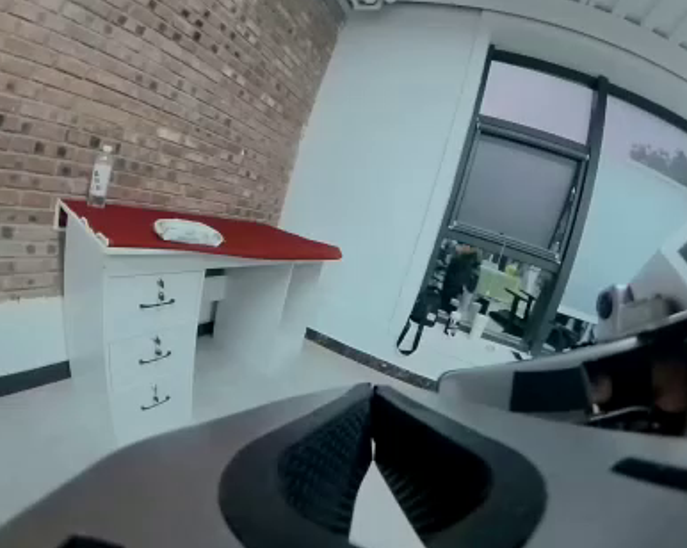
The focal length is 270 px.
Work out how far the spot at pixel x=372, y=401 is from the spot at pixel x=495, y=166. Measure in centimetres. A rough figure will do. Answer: That's roughly 215 cm.
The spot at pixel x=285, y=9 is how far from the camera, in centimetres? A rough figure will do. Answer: The depth is 120 cm.
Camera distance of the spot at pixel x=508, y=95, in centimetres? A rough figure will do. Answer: The camera is 159 cm from the spot at pixel x=508, y=95.
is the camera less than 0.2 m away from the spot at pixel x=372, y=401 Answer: Yes
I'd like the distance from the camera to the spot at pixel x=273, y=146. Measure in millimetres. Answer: Its depth is about 1668 mm.
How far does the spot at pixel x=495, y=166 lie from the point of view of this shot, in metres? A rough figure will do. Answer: The spot at pixel x=495, y=166 sits about 1.73 m away.
